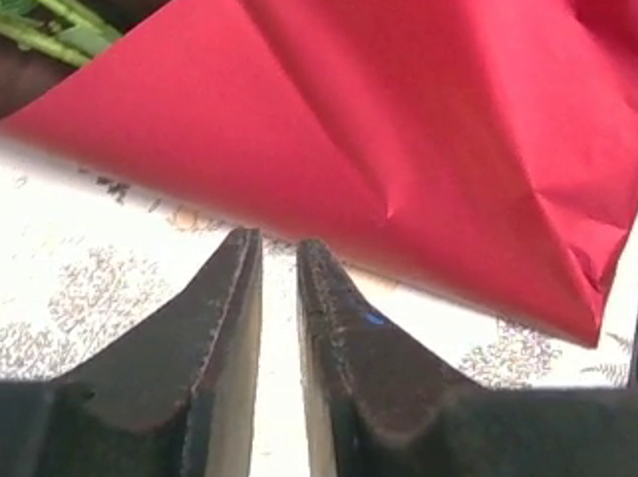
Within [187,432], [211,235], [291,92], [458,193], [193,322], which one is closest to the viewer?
[187,432]

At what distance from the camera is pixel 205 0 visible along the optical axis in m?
0.249

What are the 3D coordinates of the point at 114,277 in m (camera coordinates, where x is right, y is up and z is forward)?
(-0.080, -0.015, 0.306)

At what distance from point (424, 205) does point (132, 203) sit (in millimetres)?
121

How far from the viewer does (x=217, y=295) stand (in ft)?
0.357

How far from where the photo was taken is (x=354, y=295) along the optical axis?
0.361ft

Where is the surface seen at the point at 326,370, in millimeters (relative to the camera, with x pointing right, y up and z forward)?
(1, -14, 87)

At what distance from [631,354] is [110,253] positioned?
0.297 metres

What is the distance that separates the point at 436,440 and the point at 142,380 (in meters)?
0.043

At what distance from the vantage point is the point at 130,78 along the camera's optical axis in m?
0.247

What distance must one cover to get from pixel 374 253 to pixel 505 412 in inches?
11.50

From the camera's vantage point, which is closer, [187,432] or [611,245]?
[187,432]

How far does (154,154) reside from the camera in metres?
0.261

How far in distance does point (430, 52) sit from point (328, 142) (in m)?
0.093

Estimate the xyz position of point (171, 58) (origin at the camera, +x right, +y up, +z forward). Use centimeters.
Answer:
(-4.8, 5.9, 25.0)

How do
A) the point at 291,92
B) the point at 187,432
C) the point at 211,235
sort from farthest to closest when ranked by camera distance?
1. the point at 211,235
2. the point at 291,92
3. the point at 187,432

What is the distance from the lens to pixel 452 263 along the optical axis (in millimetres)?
349

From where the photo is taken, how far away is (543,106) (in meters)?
0.393

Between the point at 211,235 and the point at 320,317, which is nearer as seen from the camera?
the point at 320,317

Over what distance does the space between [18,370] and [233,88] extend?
131 mm

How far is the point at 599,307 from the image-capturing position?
1.381 feet

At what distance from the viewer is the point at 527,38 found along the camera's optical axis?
38.0cm
